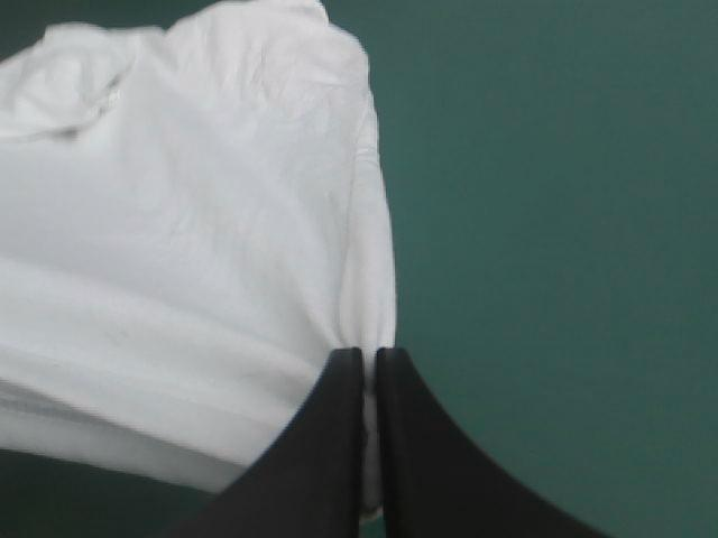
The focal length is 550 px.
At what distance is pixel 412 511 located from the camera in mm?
64

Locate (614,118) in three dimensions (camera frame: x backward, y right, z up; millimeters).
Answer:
(-405, 186, 91)

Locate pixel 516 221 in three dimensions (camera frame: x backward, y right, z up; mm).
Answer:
(-383, 110, 15)

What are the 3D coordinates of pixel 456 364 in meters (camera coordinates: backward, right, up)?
(-0.356, 0.063, -0.078)

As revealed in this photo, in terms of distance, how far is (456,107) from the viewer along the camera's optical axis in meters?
0.41

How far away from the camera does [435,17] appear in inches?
16.99

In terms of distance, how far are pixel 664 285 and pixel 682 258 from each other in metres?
0.02

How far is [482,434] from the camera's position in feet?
1.13

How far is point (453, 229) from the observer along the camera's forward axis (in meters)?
0.38

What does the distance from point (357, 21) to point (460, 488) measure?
414 millimetres

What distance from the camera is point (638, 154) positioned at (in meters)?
0.40

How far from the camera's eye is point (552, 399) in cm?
34.9

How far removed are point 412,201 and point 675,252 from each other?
0.18 metres

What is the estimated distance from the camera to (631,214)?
1.258 feet

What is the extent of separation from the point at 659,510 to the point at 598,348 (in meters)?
0.10

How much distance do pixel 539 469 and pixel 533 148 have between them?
0.703ft

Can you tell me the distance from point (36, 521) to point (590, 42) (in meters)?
0.49

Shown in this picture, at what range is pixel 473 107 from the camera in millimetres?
409
